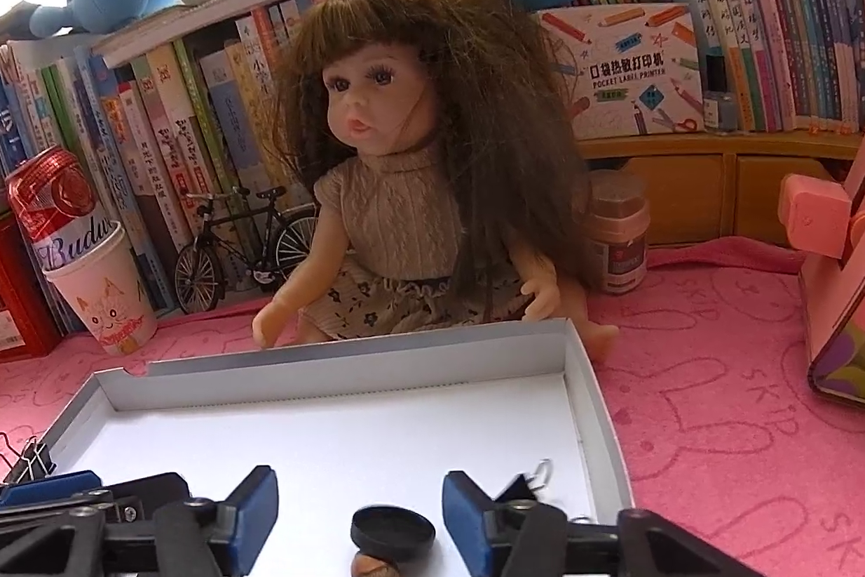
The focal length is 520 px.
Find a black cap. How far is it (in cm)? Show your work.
Pixel: (389, 534)
Edge pixels: (352, 524), (432, 544)
Size in the image = √((432 - 352)² + (544 - 524)²) = 82 px
Real size ≈ 3.2 cm
Distance from the camera = focal length · real size / size in the image = 520 · 3.2 / 82 = 20.3 cm
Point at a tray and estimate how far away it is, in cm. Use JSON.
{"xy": [357, 423], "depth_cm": 27.3}
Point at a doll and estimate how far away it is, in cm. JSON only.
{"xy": [424, 122], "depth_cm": 26.0}
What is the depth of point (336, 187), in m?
0.313
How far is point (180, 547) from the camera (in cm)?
7.7
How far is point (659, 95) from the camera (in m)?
0.295
